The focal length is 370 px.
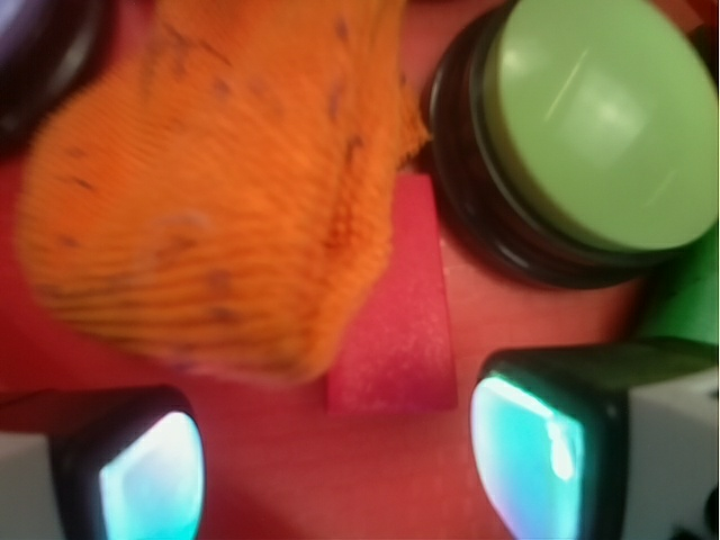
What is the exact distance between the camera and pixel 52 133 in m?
0.084

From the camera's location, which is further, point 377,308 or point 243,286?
point 377,308

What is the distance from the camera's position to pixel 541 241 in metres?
0.087

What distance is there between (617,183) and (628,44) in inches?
1.46

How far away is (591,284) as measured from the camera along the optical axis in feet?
0.319

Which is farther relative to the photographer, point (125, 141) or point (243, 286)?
point (125, 141)

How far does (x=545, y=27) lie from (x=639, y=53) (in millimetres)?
26

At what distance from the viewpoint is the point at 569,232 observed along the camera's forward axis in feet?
0.268

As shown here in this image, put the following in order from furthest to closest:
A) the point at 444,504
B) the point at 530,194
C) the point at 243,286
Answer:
the point at 444,504, the point at 530,194, the point at 243,286

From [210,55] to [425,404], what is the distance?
0.297 ft

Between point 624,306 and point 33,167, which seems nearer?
point 33,167

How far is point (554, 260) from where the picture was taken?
0.093 meters

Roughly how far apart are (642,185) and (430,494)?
97mm

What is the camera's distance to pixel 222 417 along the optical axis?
0.099 metres

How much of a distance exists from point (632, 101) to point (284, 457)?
125 millimetres

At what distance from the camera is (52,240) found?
70mm

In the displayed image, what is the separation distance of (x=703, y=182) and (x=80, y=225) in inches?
5.53

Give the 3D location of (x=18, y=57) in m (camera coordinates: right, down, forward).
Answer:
(-0.080, -0.054, 0.080)

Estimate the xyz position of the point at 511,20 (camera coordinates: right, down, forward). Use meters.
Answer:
(0.038, -0.058, 0.079)

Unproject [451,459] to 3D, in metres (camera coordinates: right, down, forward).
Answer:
(0.032, 0.053, 0.105)

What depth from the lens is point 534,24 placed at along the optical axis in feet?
0.261

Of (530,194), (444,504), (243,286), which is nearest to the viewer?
(243,286)

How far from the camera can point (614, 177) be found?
78mm
